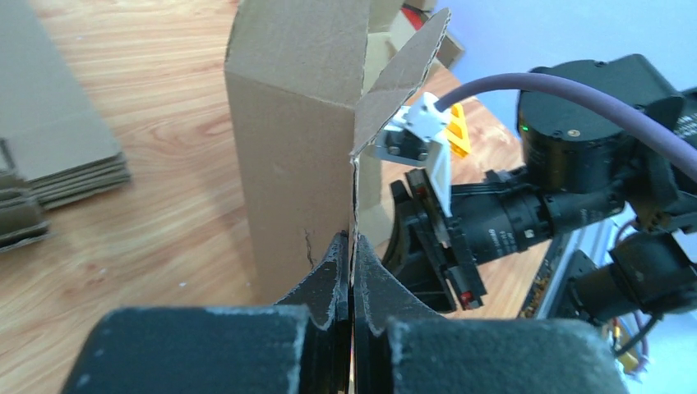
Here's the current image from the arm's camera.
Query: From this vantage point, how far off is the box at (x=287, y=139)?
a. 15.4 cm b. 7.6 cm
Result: a
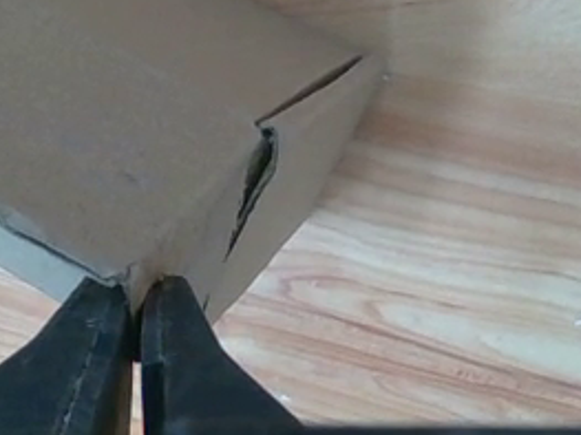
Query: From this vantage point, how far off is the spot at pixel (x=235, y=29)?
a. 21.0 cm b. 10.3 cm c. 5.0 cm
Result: a
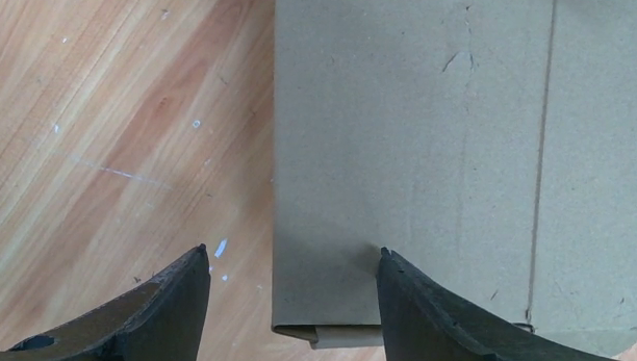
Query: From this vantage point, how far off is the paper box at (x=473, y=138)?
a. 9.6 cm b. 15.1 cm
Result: b
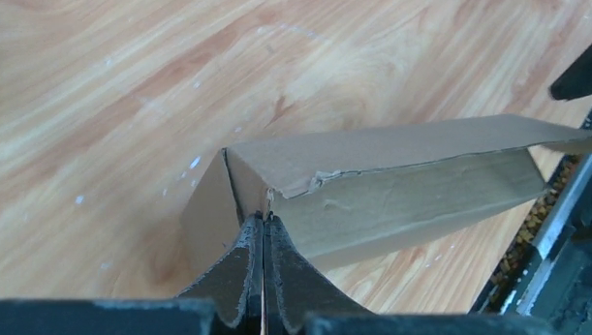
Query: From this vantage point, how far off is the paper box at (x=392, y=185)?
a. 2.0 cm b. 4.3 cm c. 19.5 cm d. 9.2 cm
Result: c
